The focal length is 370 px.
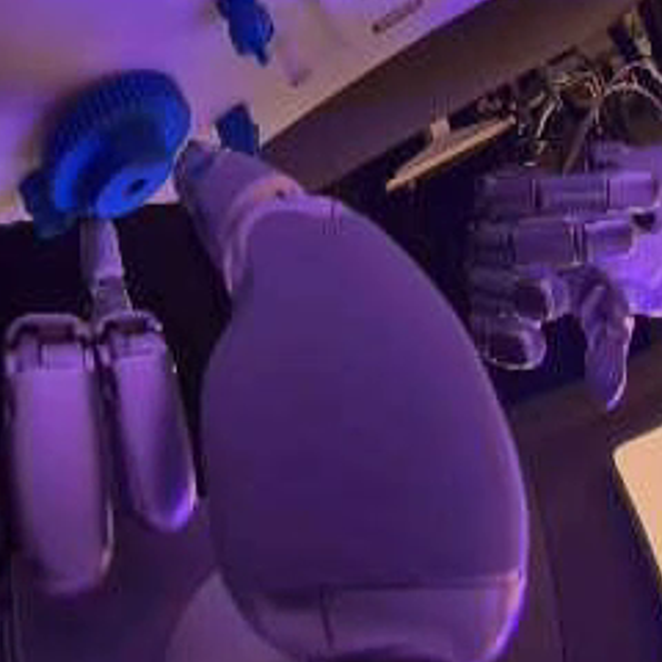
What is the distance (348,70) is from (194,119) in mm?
98

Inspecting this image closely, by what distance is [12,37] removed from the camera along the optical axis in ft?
0.165

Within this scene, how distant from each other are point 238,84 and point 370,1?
65 mm

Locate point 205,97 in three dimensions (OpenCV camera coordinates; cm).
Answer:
(-5.0, -8.1, 14.1)

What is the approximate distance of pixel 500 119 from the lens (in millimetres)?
1311

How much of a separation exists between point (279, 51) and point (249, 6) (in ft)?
0.175

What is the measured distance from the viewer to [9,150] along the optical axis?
0.085 meters

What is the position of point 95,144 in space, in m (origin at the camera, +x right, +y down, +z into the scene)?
(-0.073, -0.049, 0.095)

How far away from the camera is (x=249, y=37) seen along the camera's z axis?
0.092 meters

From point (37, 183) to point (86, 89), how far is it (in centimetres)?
4.6

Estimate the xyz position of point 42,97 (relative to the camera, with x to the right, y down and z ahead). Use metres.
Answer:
(-0.081, -0.056, 0.076)

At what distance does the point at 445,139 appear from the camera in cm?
137.6

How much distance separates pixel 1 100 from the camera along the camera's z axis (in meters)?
0.064

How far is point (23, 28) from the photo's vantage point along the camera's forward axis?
0.051 meters

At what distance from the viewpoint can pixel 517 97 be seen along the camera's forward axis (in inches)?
49.58

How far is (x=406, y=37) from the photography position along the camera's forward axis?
18.7cm
